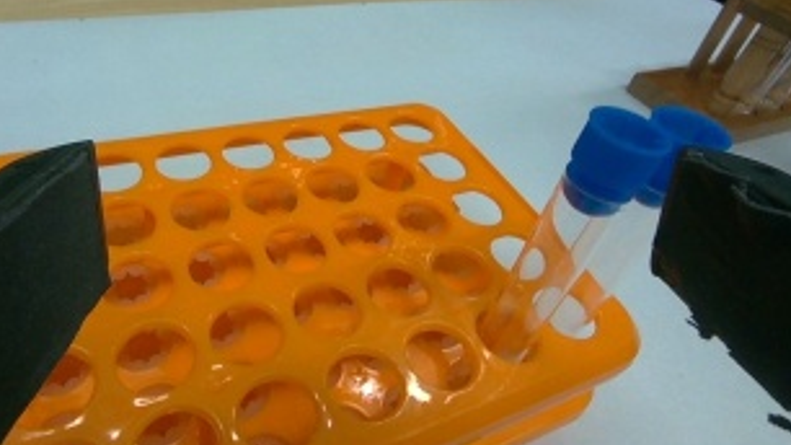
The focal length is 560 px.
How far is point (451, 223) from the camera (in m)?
0.184
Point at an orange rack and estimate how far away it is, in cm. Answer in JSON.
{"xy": [277, 337], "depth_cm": 14.4}
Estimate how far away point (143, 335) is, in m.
0.138
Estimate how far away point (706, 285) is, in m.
0.076
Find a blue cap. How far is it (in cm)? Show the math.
Location: (621, 148)
Edge pixels: (589, 212), (638, 115)
Span in pixels = √((638 - 589)² + (212 - 115)²) = 109 px
True span ≈ 2.2 cm
Distance = focal length × true span / span in pixels = 560 × 2.2 / 109 = 11.3 cm
